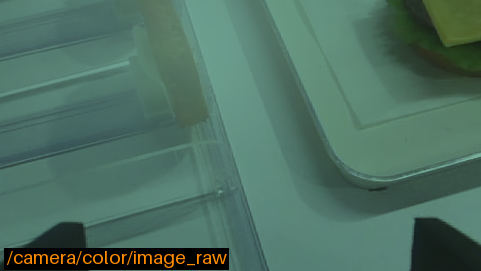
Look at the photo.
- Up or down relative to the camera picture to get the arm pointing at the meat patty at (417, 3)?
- Up
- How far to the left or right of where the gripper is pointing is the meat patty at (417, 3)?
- Right: 11.6 cm
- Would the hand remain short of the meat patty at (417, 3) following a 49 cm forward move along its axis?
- No
